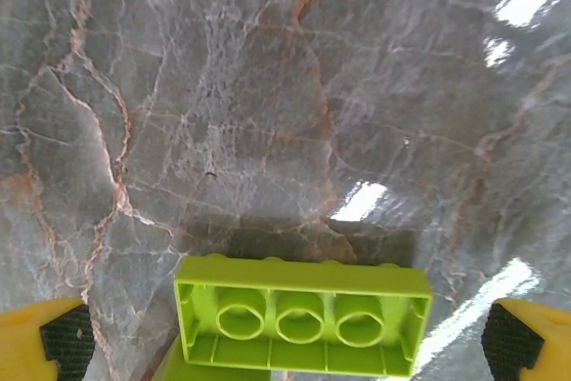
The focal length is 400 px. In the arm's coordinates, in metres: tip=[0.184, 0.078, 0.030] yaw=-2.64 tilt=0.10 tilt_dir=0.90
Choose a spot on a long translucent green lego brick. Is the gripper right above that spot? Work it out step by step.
Long translucent green lego brick: pixel (302, 315)
Going straight down, the gripper lands at: (290, 289)
Error right in the picture ~ 0.003 m
Error up in the picture ~ -0.014 m
Picture right, in the arm's axes = (cos(yaw), sin(yaw)) = (cos(-2.64), sin(-2.64)) = (-0.877, -0.481)
Picture up, in the arm's axes = (-sin(yaw), cos(yaw)) = (0.481, -0.877)
Move = error right * picture right + error up * picture up = 0.003 * (-0.877, -0.481) + (-0.014) * (0.481, -0.877) = (-0.009, 0.011) m
Goal = tip + move = (0.184, 0.078) + (-0.009, 0.011) = (0.175, 0.089) m
Distance to move = sqrt((-0.009)**2 + 0.011**2) = 0.014 m
Lined up (within 0.02 m)? 0.014 < 0.02, so yes
